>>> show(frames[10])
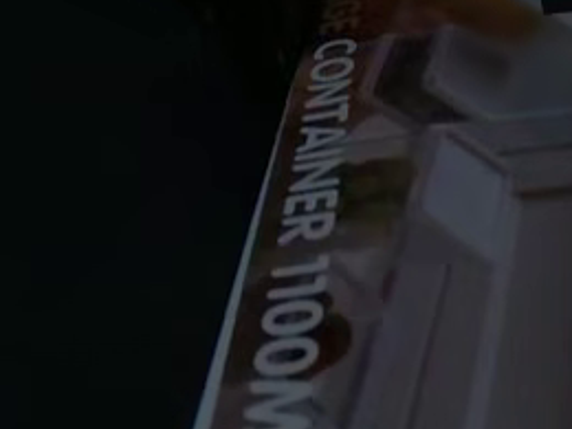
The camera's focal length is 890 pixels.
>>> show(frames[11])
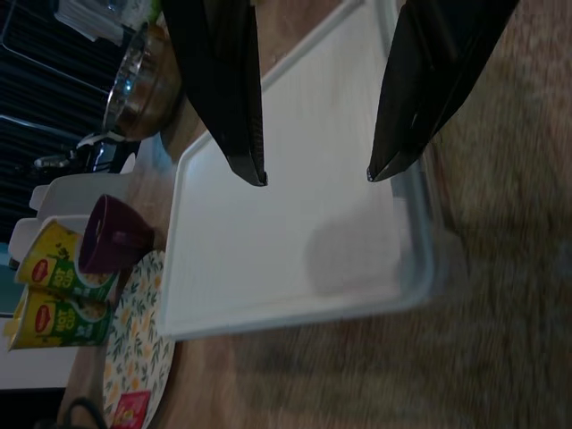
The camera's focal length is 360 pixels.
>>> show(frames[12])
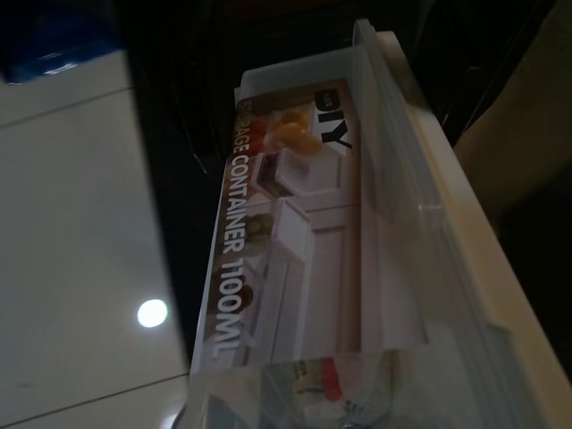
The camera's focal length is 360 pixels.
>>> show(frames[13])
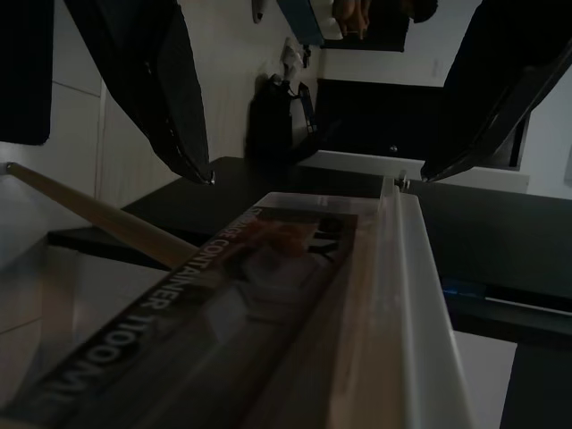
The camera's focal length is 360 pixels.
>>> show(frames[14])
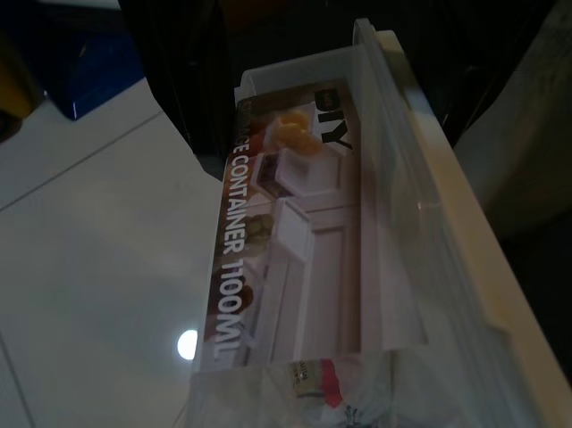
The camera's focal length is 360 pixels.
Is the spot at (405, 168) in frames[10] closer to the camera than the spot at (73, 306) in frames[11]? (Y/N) Y
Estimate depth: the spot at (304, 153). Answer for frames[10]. 0.088 m
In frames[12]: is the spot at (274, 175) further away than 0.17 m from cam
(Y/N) N
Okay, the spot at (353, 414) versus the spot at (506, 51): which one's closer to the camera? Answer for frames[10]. the spot at (353, 414)
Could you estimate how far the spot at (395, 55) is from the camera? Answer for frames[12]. 0.095 m
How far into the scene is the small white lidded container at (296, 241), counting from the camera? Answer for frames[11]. 0.169 m
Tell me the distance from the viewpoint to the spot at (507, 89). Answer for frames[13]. 0.071 m
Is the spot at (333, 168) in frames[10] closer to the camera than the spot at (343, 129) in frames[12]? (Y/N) Y
